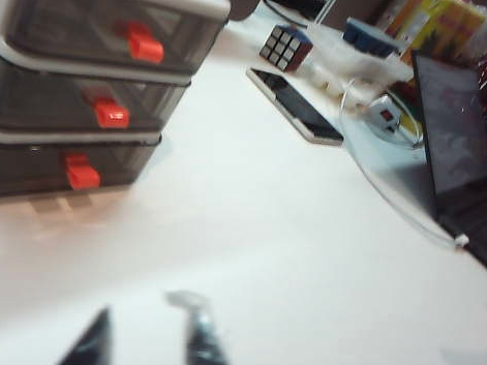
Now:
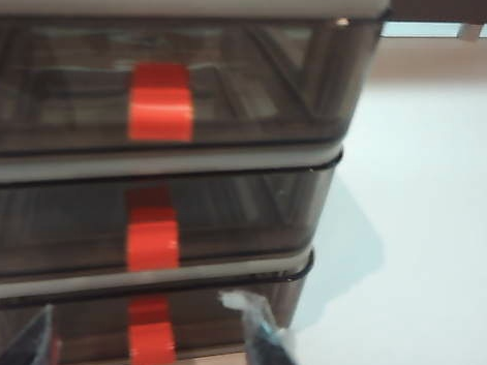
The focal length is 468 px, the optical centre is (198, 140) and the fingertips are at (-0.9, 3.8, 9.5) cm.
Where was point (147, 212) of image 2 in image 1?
[102, 99]
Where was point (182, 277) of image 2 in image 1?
[105, 139]
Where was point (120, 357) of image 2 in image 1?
[48, 191]
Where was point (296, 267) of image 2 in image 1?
[155, 139]
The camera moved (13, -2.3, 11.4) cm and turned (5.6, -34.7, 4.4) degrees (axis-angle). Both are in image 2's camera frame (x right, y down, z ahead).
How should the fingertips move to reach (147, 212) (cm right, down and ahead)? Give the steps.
In image 1: (102, 99)
Lens distortion: small
Without the rotation = (102, 99) rotated by (-5.6, 34.7, -4.4) degrees = (396, 141)
Shift in x = 396 - 147 = 249 px
Pixels from centre = 396 - 198 = 198 px
Depth = (focal length * move right - pixels from centre * move ahead) / shift = (468 * 13 - 198 * 11.4) / 249 = (6084 - 2257.2) / 249 = 3826.8 / 249 = 15.4 cm
Right of the camera = (x - centre x) * depth / focal length = (147 - 198) * 15.4 / 468 = -1.7 cm
Down from the camera = (y - centre y) * depth / focal length = (212 - 140) * 15.4 / 468 = 2.4 cm
From the fingertips = (right, down, depth) - fingertips = (-1.7, 2.4, 15.4) - (-0.9, 3.8, 9.5) = (-0.8, -1.4, 5.9) cm
Between the fingers? no
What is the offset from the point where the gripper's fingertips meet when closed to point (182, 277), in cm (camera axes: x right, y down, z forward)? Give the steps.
In image 1: (105, 139)
Lens distortion: small
Without the rotation = (105, 139) rotated by (-5.6, 34.7, -4.4) degrees = (404, 184)
Shift in x = 404 - 182 = 222 px
Pixels from centre = 404 - 198 = 206 px
Depth = (focal length * move right - pixels from centre * move ahead) / shift = (468 * 13 - 206 * 11.4) / 222 = (6084 - 2348.4) / 222 = 3735.6 / 222 = 16.8 cm
Right of the camera = (x - centre x) * depth / focal length = (182 - 198) * 16.8 / 468 = -0.6 cm
Down from the camera = (y - centre y) * depth / focal length = (277 - 140) * 16.8 / 468 = 4.9 cm
From the fingertips = (right, down, depth) - fingertips = (-0.6, 4.9, 16.8) - (-0.9, 3.8, 9.5) = (0.3, 1.1, 7.3) cm
Between the fingers? no
